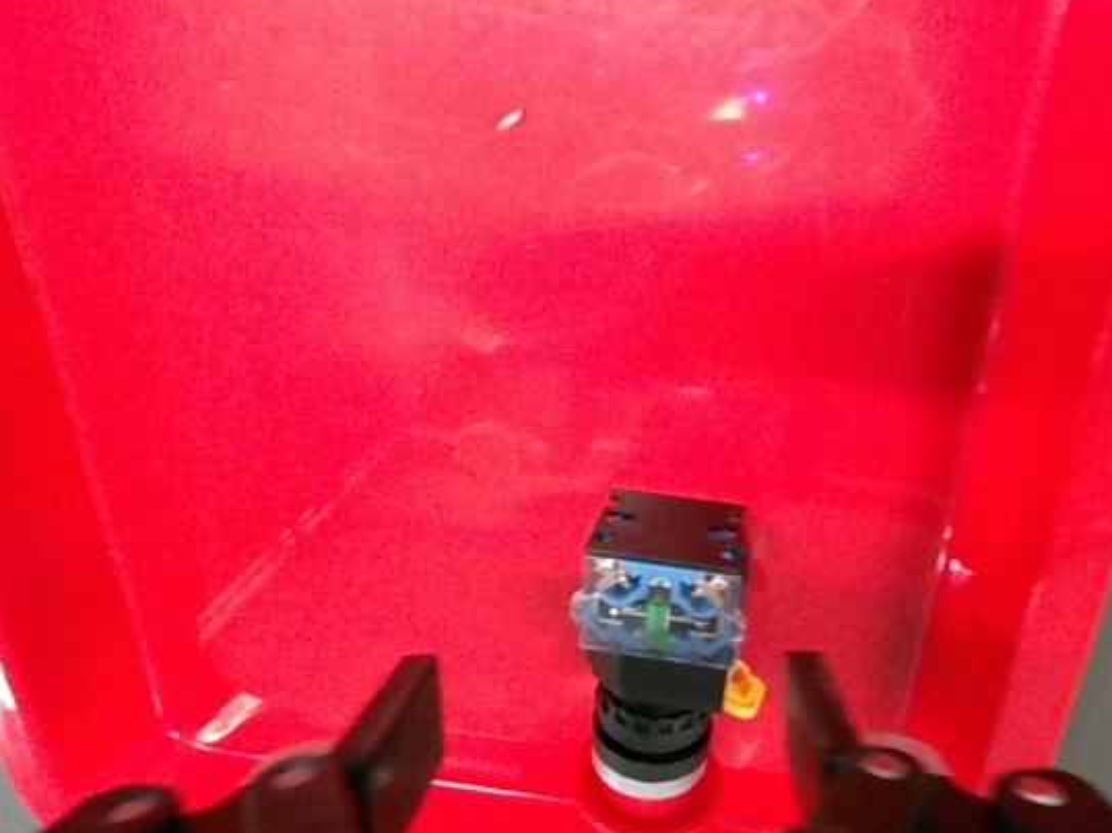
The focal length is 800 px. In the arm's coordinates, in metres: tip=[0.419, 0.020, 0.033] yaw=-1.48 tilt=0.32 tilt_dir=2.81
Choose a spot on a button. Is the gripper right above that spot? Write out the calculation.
Button: at (663, 627)
Going straight down, the gripper lands at: (618, 704)
Error right in the picture: about 0.009 m
Error up in the picture: about 0.020 m
Picture right, in the arm's axes = (cos(yaw), sin(yaw)) = (cos(-1.48), sin(-1.48)) = (0.091, -0.996)
Picture up, in the arm's axes = (-sin(yaw), cos(yaw)) = (0.996, 0.091)
Move = error right * picture right + error up * picture up = 0.009 * (0.091, -0.996) + 0.020 * (0.996, 0.091) = (0.021, -0.007) m
Target = tip + move = (0.419, 0.020) + (0.021, -0.007) = (0.440, 0.013) m
Length of the move = sqrt(0.021^2 + (-0.007)^2) = 0.022 m
Lined up (within 0.02 m)? 0.022 >= 0.02, so no
